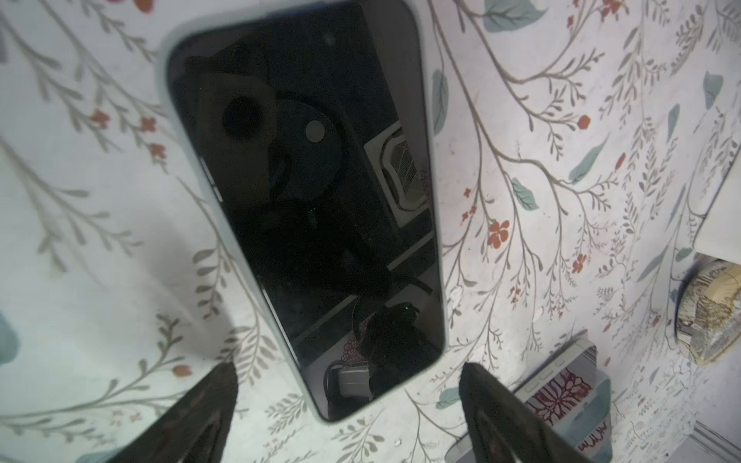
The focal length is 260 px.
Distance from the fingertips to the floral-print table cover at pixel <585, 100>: 15.6 centimeters.
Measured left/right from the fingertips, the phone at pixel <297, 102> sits 1.7 centimeters to the left.
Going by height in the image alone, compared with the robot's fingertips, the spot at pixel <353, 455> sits lower.
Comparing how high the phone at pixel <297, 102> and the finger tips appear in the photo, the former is higher.
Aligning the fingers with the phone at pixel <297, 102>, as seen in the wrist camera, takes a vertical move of 8.5 centimeters up.
